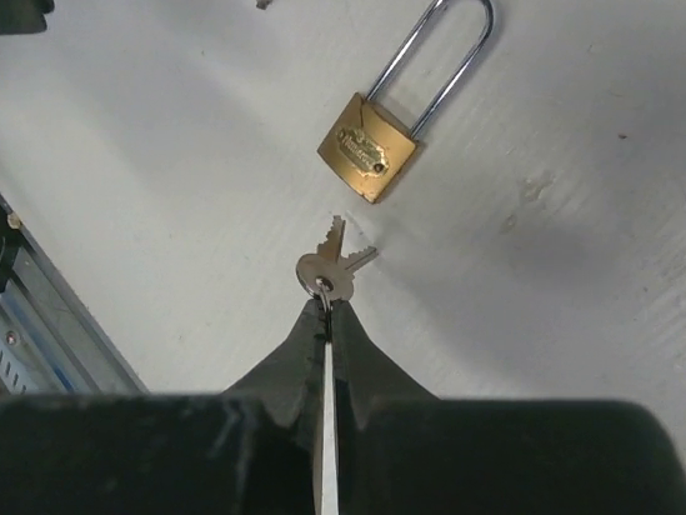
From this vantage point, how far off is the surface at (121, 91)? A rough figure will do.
24 centimetres.
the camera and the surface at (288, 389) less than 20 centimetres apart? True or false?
True.
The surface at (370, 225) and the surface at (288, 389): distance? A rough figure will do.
11 centimetres.
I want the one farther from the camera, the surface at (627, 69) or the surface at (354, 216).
The surface at (354, 216).
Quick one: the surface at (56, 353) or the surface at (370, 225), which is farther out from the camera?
The surface at (56, 353).
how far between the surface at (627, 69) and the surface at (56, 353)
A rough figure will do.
33 centimetres.
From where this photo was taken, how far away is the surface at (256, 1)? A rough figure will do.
19 centimetres.
